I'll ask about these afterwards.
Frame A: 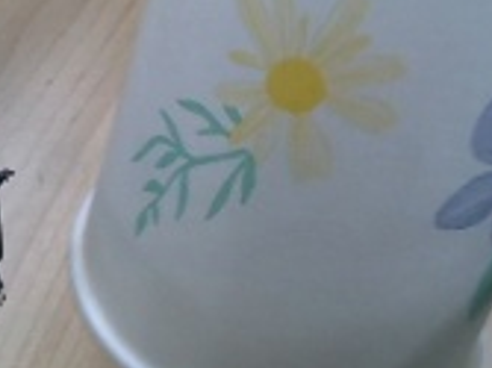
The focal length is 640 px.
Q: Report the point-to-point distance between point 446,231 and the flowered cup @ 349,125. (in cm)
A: 1.7
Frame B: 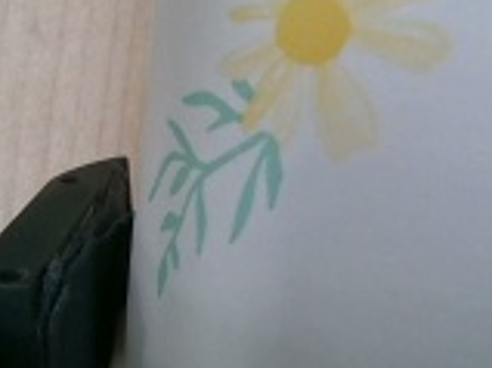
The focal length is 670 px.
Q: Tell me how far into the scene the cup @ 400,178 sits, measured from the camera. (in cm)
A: 5.8
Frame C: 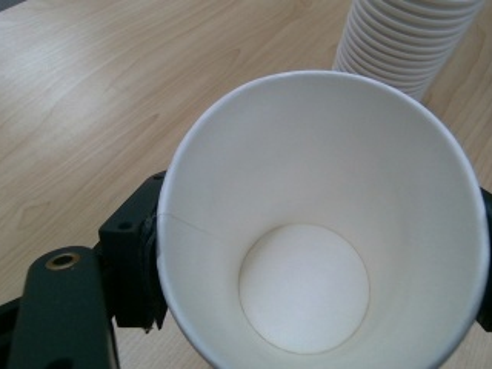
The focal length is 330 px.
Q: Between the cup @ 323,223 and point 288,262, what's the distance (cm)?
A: 2.0
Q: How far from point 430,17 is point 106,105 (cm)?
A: 21.8
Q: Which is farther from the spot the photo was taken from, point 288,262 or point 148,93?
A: point 148,93
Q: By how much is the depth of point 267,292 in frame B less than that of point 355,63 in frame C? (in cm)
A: 15.4
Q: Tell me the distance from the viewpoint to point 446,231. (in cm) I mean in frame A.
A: 7.3
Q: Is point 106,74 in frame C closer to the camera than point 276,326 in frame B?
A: No.
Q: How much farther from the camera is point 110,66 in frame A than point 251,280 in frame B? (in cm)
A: 16.7
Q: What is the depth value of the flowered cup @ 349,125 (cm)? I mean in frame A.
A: 6.8
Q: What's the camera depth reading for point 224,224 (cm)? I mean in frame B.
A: 6.6
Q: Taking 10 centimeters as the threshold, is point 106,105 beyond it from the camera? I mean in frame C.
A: Yes.
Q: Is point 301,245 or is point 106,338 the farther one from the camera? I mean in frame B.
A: point 106,338
